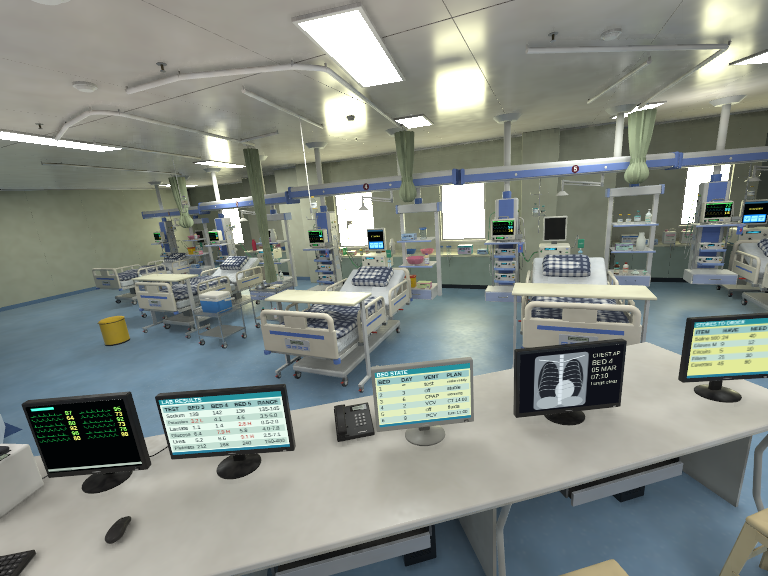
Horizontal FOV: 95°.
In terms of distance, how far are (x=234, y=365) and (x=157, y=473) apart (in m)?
2.99

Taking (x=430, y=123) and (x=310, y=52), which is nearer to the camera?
(x=310, y=52)

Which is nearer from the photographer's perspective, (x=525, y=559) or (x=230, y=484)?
(x=230, y=484)

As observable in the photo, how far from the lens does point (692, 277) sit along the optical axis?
16.719 feet

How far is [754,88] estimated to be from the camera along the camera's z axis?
424.5 centimetres

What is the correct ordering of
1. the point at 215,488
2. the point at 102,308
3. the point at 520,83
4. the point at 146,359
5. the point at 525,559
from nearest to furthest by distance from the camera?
1. the point at 215,488
2. the point at 525,559
3. the point at 520,83
4. the point at 146,359
5. the point at 102,308

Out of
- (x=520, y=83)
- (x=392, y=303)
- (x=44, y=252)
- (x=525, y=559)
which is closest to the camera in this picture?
(x=525, y=559)

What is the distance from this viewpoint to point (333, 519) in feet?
4.32

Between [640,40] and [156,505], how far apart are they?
3958 millimetres

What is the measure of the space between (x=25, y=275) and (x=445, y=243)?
34.371 ft

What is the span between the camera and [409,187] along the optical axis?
4.76m

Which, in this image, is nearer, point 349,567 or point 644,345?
point 349,567

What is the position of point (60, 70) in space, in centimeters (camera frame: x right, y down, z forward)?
(-204.1, -137.2, 221.6)

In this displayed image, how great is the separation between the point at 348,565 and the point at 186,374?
12.528 ft

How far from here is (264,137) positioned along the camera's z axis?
15.772 feet

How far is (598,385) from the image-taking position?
1730mm

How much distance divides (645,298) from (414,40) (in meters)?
2.64

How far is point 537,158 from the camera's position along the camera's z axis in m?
6.18

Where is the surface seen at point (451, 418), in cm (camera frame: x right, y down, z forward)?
(32.4, 62.6, 168.4)

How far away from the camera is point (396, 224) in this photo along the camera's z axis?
7829 mm

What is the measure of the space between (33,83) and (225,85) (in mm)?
1213

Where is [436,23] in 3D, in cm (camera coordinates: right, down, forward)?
(29.9, -150.7, 200.1)

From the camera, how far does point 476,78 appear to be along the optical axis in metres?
3.03
